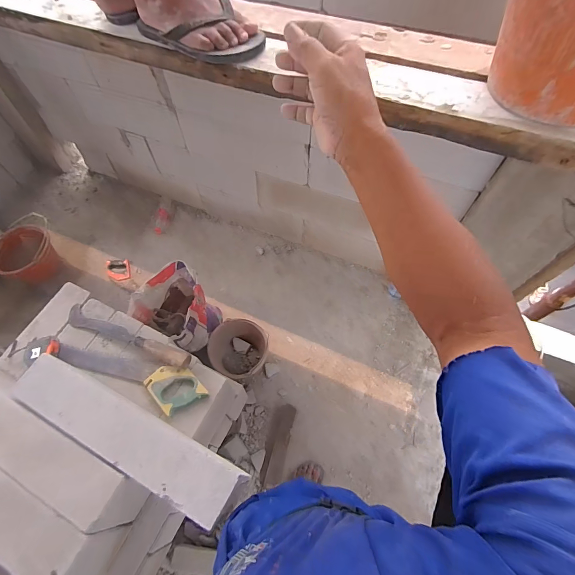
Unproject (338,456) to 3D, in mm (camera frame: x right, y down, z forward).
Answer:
(197, 664, 1292)

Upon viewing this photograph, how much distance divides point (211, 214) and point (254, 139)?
591 mm

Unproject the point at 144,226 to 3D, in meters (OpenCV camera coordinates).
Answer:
(-0.806, -0.336, 1.847)

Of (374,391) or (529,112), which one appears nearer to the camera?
(529,112)

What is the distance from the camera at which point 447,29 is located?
2.771 feet

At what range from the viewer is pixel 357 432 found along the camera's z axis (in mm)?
1318

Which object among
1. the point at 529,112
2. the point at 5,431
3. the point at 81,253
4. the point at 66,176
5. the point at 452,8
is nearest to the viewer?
the point at 529,112

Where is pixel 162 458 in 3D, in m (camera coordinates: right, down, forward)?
(-0.231, 0.316, 0.587)

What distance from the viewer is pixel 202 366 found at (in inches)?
34.26

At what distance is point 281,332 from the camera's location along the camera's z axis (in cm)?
159.6

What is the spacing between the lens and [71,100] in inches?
62.86

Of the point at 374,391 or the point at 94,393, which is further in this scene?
the point at 374,391

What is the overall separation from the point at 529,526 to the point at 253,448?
4.060 ft

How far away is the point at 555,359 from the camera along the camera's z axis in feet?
5.31

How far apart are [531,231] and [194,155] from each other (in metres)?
1.36

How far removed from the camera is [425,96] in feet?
1.90

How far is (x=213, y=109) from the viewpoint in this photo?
1401 mm

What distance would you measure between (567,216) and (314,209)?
2.872 feet

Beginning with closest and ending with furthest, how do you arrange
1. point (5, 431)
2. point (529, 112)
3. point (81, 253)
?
point (529, 112) → point (5, 431) → point (81, 253)

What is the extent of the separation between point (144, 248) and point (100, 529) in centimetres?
145.8

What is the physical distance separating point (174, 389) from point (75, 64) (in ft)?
4.82

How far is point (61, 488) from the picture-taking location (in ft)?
1.82

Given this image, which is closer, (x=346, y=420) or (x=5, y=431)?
(x=5, y=431)
